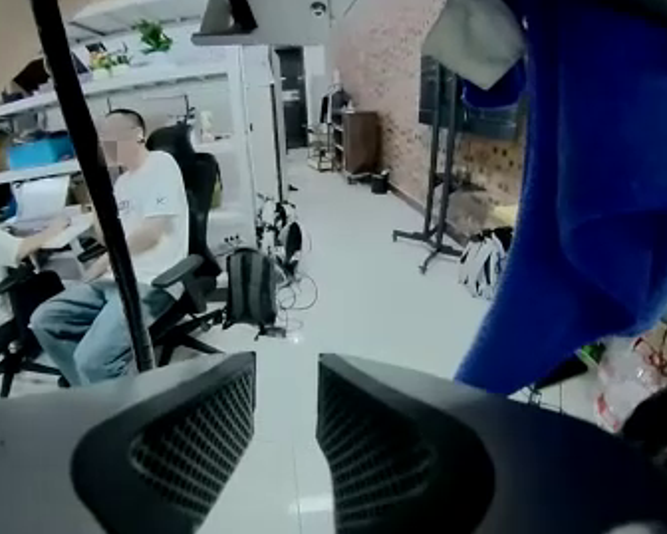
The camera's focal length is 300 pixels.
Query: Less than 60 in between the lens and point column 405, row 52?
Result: No.
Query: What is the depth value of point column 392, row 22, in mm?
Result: 2324
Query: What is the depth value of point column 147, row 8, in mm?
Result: 883
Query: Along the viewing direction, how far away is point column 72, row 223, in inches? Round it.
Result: 41
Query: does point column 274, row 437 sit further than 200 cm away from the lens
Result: No.
